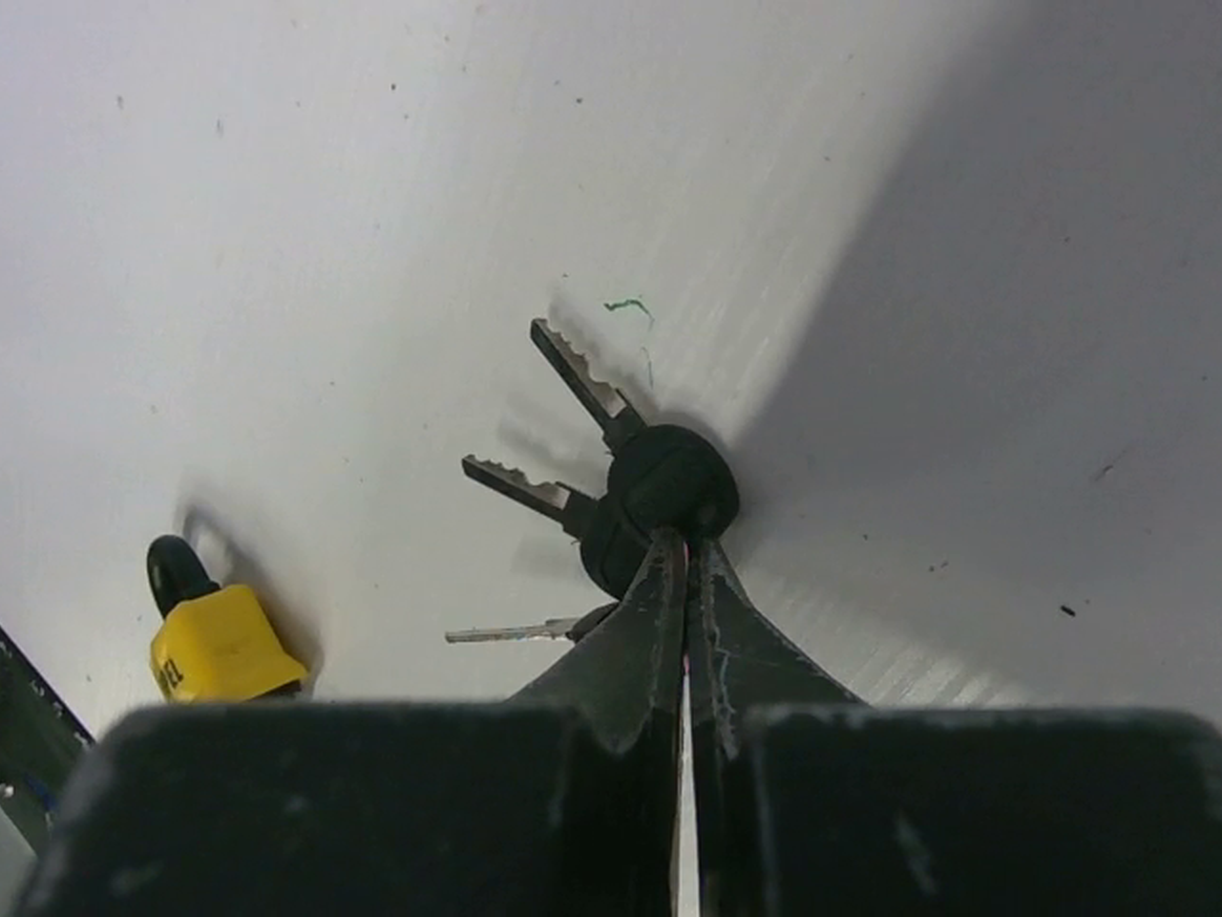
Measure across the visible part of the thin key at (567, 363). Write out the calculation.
Actual size ≈ 3.1 cm
Endpoints: (533, 323), (629, 436)
Apparent size = √((629 − 533)² + (436 − 323)²) = 148 px
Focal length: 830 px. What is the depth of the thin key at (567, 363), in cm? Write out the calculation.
Distance from the camera = focal length × actual size / apparent size = 830 × 3.1 / 148 = 17.4 cm
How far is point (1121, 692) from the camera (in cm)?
12.9
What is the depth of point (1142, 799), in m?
0.032
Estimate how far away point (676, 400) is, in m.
0.156
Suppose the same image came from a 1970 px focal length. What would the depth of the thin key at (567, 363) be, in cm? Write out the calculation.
Distance from the camera = focal length × actual size / apparent size = 1970 × 3.1 / 148 = 41.3 cm
